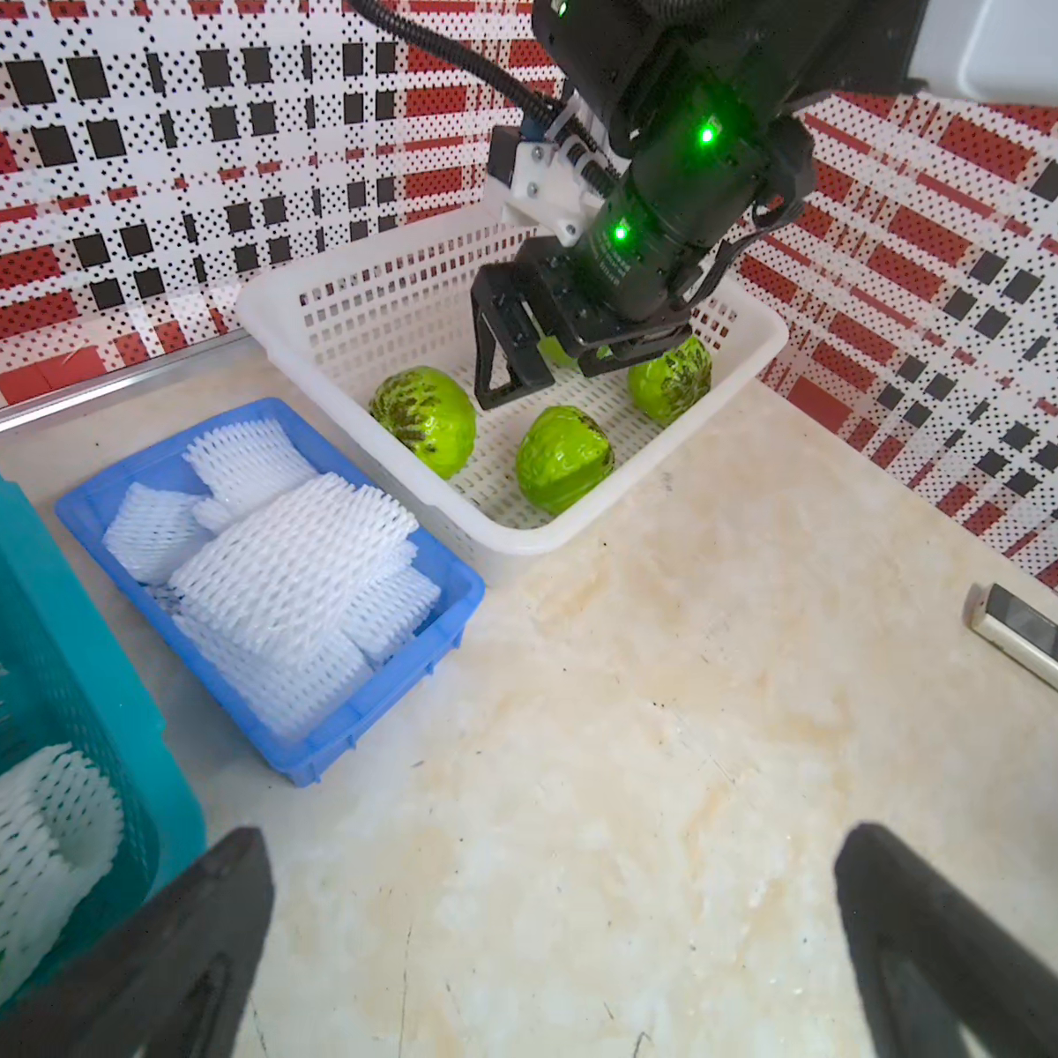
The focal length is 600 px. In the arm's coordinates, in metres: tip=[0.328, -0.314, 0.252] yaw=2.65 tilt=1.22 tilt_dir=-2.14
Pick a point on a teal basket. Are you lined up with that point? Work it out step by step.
Teal basket: at (45, 551)
Where the gripper would land, going straight down: (456, 1015)
Offset right in the picture ≈ -0.191 m
Offset up in the picture ≈ 0.132 m
Picture right, in the arm's axes = (cos(yaw), sin(yaw)) = (cos(2.65), sin(2.65)) = (-0.882, 0.472)
Picture up, in the arm's axes = (-sin(yaw), cos(yaw)) = (-0.472, -0.882)
Move = offset right * picture right + offset up * picture up = -0.191 * (-0.882, 0.472) + 0.132 * (-0.472, -0.882) = (0.106, -0.207) m
New position = tip + move = (0.328, -0.314) + (0.106, -0.207) = (0.434, -0.521) m
Length of the move = sqrt(0.106^2 + (-0.207)^2) = 0.233 m
Lined up (within 0.02 m)? 0.233 >= 0.02, so no
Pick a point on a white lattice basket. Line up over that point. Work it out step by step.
White lattice basket: at (523, 540)
Where the gripper would land, going straight down: (456, 1015)
Offset right in the picture ≈ 0.008 m
Offset up in the picture ≈ 0.169 m
Picture right, in the arm's axes = (cos(yaw), sin(yaw)) = (cos(2.65), sin(2.65)) = (-0.882, 0.472)
Picture up, in the arm's axes = (-sin(yaw), cos(yaw)) = (-0.472, -0.882)
Move = offset right * picture right + offset up * picture up = 0.008 * (-0.882, 0.472) + 0.169 * (-0.472, -0.882) = (-0.087, -0.145) m
New position = tip + move = (0.328, -0.314) + (-0.087, -0.145) = (0.241, -0.459) m
Length of the move = sqrt((-0.087)^2 + (-0.145)^2) = 0.169 m
Lined up to begin with (within 0.02 m)? 0.169 >= 0.02, so no
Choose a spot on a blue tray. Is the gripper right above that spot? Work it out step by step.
Blue tray: at (307, 748)
Where the gripper would land, going straight down: (456, 1015)
Offset right in the picture ≈ -0.079 m
Offset up in the picture ≈ 0.081 m
Picture right, in the arm's axes = (cos(yaw), sin(yaw)) = (cos(2.65), sin(2.65)) = (-0.882, 0.472)
Picture up, in the arm's axes = (-sin(yaw), cos(yaw)) = (-0.472, -0.882)
Move = offset right * picture right + offset up * picture up = -0.079 * (-0.882, 0.472) + 0.081 * (-0.472, -0.882) = (0.031, -0.109) m
New position = tip + move = (0.328, -0.314) + (0.031, -0.109) = (0.359, -0.423) m
Length of the move = sqrt(0.031^2 + (-0.109)^2) = 0.113 m
Lined up (within 0.02 m)? 0.113 >= 0.02, so no
